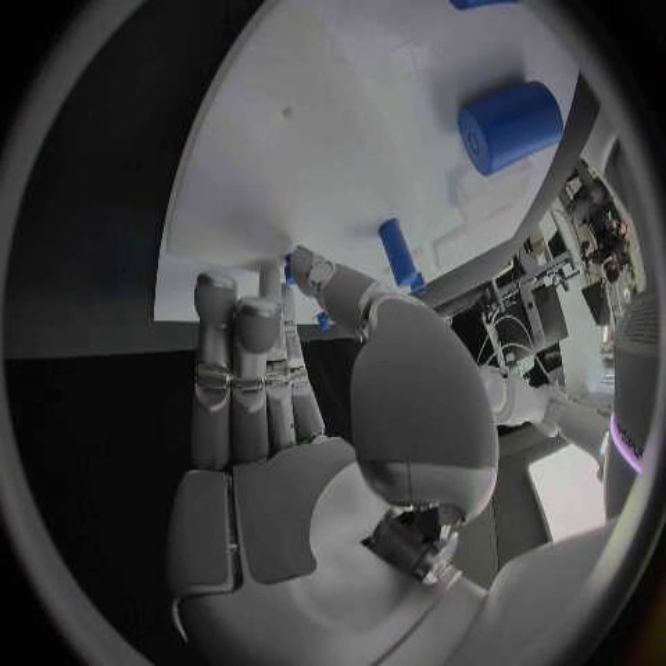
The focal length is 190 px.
Distance of the surface at 268,232 from camera < 0.05 m? True or false?
false
Is the surface at 372,229 set back farther from the camera than the surface at 255,179? True or false?
true
Would you say the surface at 408,201 is behind the surface at 210,167, depth-wise, from the camera's view? True or false?
true
Calculate the distance from the surface at 255,179 to the surface at 408,201. Give it in metres. Number only.
0.111
From where this photo was taken, how far away is the surface at 323,189? Give it in metres. Number only.
0.097
Need depth of the surface at 469,201 from the camera. Give it in metres. Number only.
0.132
